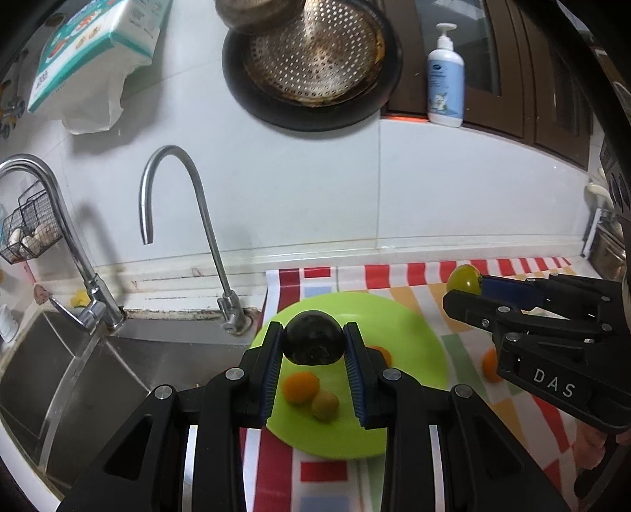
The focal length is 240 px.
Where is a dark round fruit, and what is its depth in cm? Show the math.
Pixel: (314, 339)
Edge pixels: (284, 338), (345, 338)
Apparent span = 345 − 284 = 61 px
True span ≈ 2.8 cm
Distance from the camera = focal length × true span / apparent span = 240 × 2.8 / 61 = 11.0 cm
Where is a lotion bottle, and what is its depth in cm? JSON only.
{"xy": [446, 79], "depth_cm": 23.5}
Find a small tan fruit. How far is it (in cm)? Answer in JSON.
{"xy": [325, 406], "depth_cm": 19.3}
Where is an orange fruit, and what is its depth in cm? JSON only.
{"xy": [491, 364], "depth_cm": 19.9}
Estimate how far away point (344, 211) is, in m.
0.350
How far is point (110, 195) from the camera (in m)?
0.306
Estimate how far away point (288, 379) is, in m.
0.213
